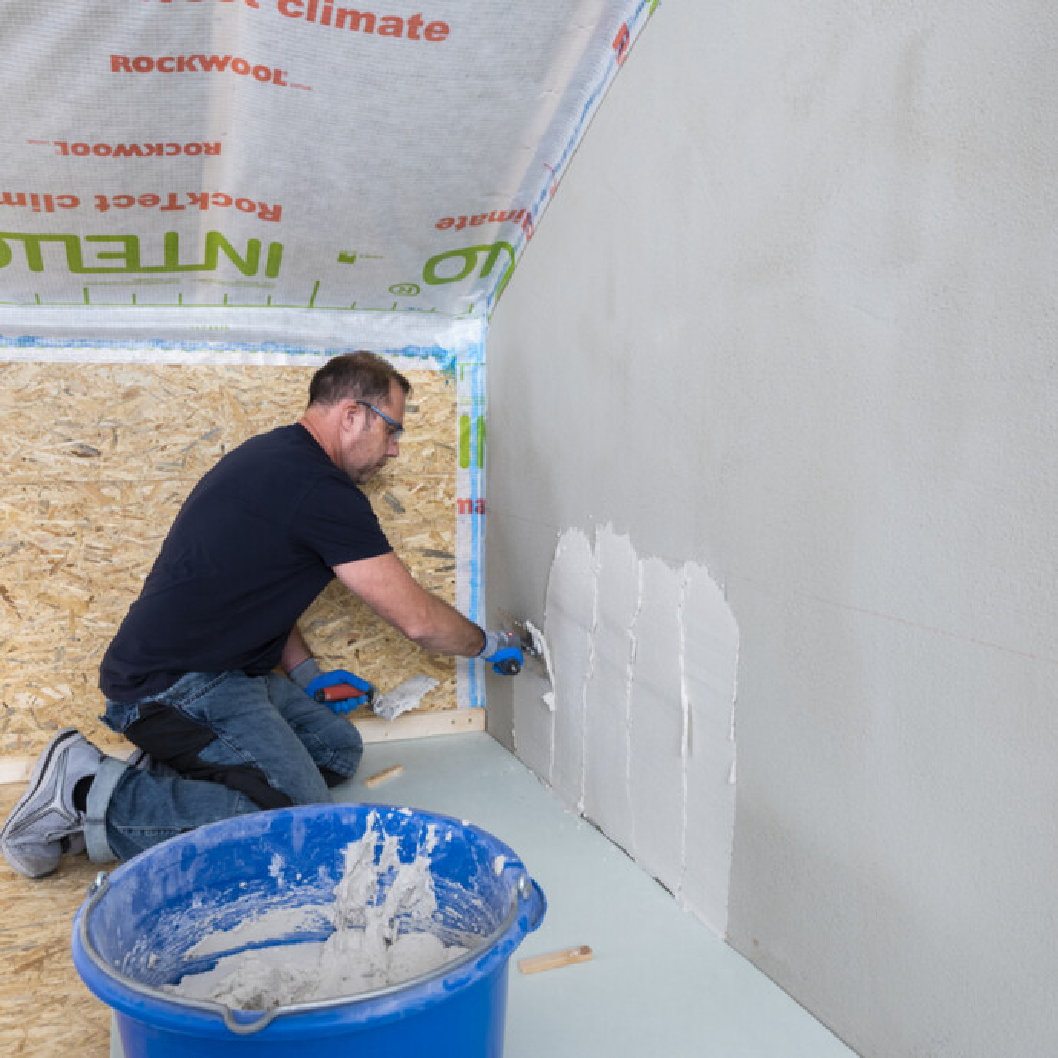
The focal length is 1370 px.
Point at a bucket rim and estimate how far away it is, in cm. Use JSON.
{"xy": [331, 1003], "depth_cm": 138.7}
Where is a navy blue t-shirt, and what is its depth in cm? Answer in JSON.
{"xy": [241, 566], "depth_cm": 224.2}
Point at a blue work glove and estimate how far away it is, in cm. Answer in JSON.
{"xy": [331, 686], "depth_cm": 253.5}
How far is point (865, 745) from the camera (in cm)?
163.3
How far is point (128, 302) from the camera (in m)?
2.465
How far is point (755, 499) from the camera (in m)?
1.788
